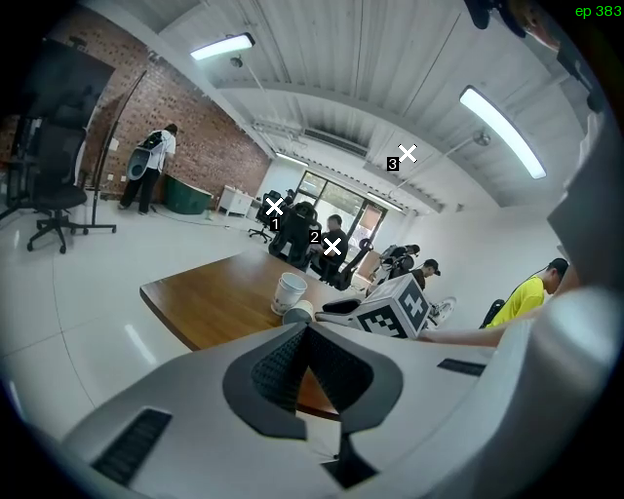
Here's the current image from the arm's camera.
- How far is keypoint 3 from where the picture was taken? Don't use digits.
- Seven feet.
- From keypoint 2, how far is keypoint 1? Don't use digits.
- Seven feet.
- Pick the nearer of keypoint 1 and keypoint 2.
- Keypoint 2.
